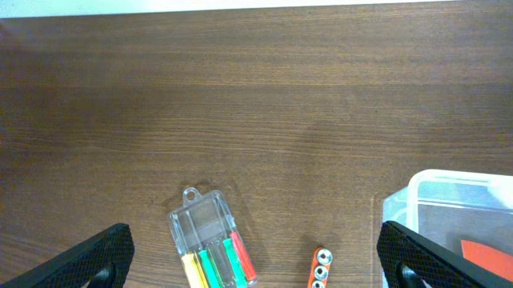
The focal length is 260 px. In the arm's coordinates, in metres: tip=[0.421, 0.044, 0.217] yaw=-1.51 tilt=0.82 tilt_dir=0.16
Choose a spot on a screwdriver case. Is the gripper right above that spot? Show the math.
Screwdriver case: at (216, 261)
Spot straight below the gripper: (276, 241)
Offset right in the image ≈ -0.069 m
Offset up in the image ≈ -0.022 m
Image right, in the arm's axes = (cos(yaw), sin(yaw)) = (cos(-1.51), sin(-1.51)) = (0.061, -0.998)
Image up, in the arm's axes = (-sin(yaw), cos(yaw)) = (0.998, 0.061)
Move = offset right · image right + offset up · image up = -0.069 · (0.061, -0.998) + (-0.022) · (0.998, 0.061) = (-0.026, 0.068) m
Target = tip + move = (0.421, 0.044) + (-0.026, 0.068) = (0.395, 0.112) m
Length of the move = √((-0.026)² + 0.068²) = 0.073 m
Lined up (within 0.02 m)? 0.073 ≥ 0.02, so no
